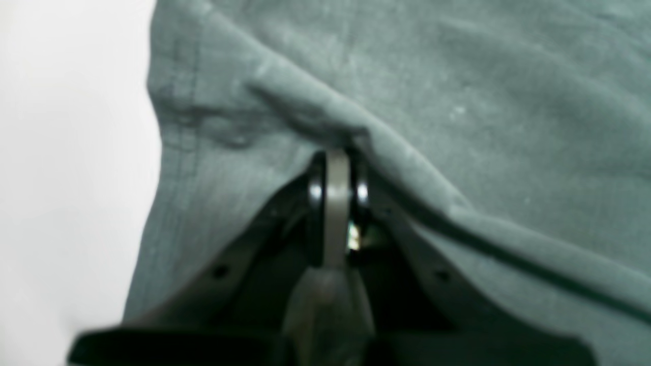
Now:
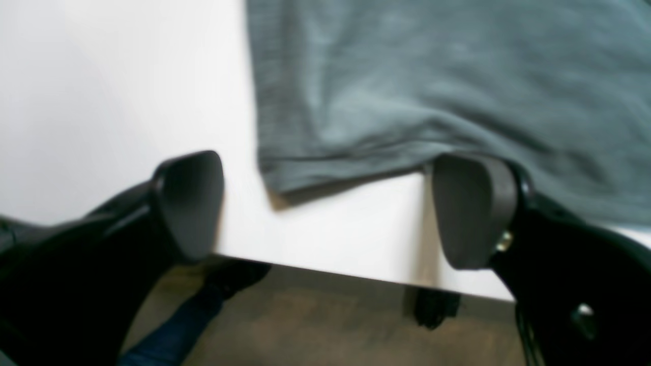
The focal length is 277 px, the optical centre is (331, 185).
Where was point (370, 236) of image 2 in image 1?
out of view
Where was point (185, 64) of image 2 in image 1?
out of view
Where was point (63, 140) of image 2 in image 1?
out of view
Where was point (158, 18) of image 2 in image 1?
out of view
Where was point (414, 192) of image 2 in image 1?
out of view
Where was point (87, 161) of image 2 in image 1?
out of view
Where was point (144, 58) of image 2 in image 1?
out of view
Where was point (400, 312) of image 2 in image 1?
out of view
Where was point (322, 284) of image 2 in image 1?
out of view
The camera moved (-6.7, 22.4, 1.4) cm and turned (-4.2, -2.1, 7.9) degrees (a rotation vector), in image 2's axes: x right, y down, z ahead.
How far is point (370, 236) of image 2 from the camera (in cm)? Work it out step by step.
Match in image 1: out of view, so can't triangulate
Estimated depth ≈ 12.4 cm
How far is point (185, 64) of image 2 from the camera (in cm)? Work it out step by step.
Match in image 1: out of view, so can't triangulate
Estimated depth ≈ 12.4 cm
